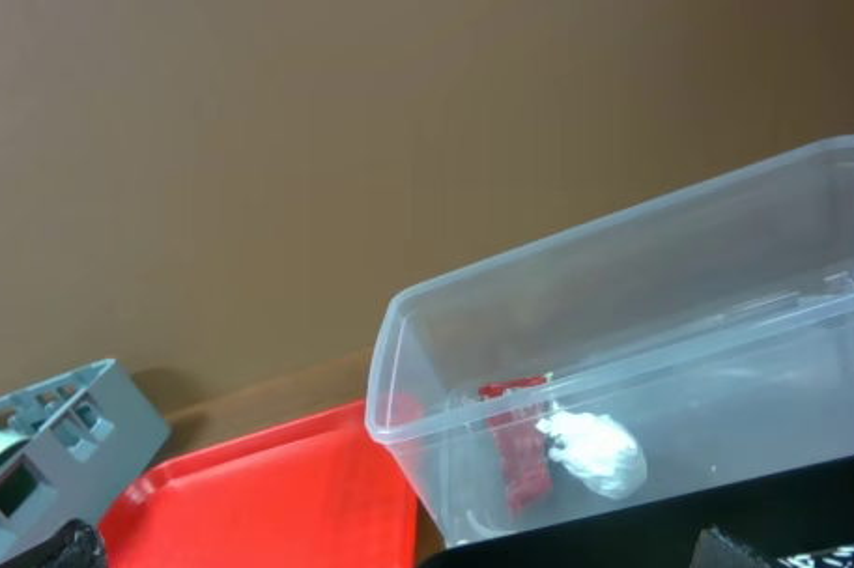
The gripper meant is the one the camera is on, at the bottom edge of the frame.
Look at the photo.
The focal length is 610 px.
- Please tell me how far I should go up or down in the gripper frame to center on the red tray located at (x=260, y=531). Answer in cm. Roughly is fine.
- 24 centimeters down
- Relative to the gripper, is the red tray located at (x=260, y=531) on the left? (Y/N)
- Y
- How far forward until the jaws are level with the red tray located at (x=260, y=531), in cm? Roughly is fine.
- ~26 centimeters
